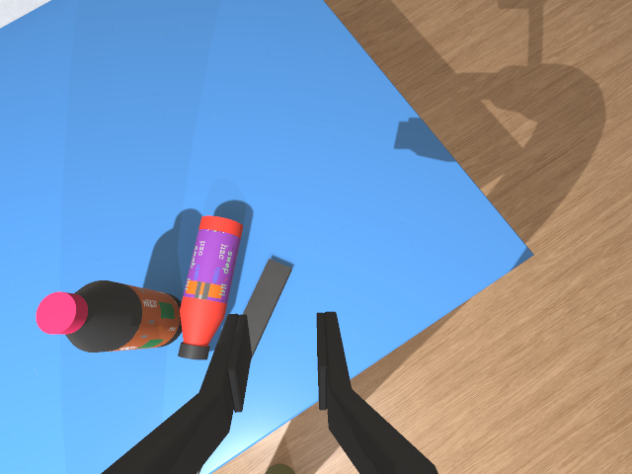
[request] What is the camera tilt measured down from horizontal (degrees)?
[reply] 75
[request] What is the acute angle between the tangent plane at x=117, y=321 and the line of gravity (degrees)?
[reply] 28
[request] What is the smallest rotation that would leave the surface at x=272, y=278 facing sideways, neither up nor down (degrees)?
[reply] 90
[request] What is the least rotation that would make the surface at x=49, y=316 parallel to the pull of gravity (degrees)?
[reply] 90
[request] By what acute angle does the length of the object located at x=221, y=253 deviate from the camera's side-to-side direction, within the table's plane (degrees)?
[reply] 81
